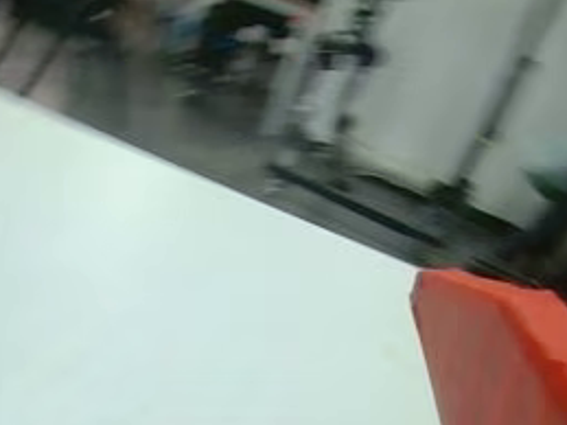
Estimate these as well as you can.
Input: Please report the distance between the lens and the point at x=9, y=253.
Output: 41.4 centimetres, roughly.
Input: Please estimate how far the point at x=75, y=228 lies from the point at x=438, y=123.
Output: approx 302.9 centimetres
Input: Depth reading at the point at x=438, y=123?
Output: About 335.6 centimetres from the camera.
Input: Give the 3D distance separating the point at x=14, y=288 and the point at x=167, y=248.
Output: Around 15.1 centimetres, point to point.
Input: If I drew a straight line from the point at x=9, y=253 to the point at x=500, y=185, how long would it be?
Output: ~315.2 centimetres
